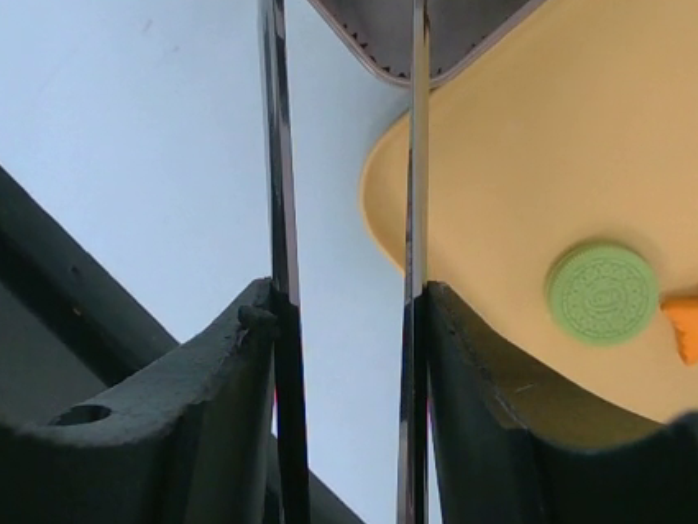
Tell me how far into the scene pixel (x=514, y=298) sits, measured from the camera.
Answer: 27.8 centimeters
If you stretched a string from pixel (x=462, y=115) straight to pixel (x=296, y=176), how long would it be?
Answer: 7.5 centimeters
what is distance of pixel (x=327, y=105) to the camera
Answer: 26.6 centimeters
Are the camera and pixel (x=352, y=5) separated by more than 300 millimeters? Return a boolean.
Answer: false
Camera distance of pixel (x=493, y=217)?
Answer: 26.9 centimeters
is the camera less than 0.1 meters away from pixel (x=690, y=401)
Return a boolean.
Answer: false
